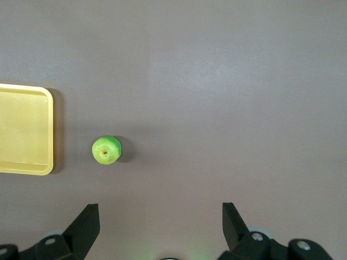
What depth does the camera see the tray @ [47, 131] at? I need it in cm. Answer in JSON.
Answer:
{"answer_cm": 61}
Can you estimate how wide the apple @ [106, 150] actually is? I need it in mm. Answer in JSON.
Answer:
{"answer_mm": 81}
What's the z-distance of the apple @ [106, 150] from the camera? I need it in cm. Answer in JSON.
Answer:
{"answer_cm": 58}
